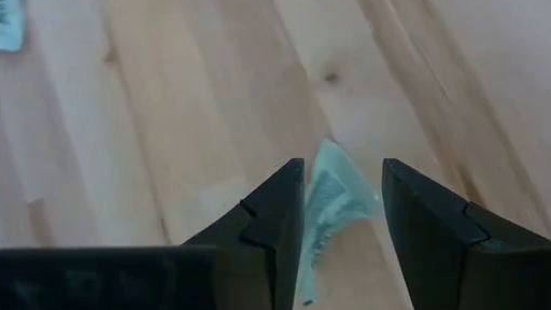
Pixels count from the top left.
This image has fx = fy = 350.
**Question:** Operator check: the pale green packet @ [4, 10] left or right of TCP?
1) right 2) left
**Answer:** 2

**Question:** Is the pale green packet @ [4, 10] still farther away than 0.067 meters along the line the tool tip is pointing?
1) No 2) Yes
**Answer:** 2

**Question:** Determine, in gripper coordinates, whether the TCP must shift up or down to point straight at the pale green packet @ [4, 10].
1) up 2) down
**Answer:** 1

